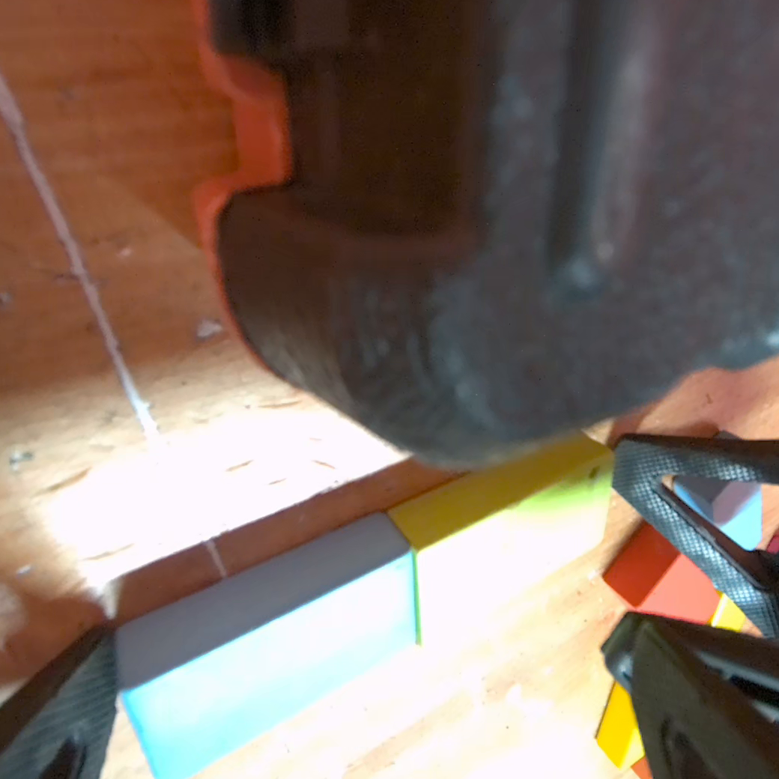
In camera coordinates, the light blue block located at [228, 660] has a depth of 9cm.
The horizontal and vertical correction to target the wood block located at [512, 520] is 3cm right and 1cm up.
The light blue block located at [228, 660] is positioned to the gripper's left.
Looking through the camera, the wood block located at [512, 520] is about 12cm away.
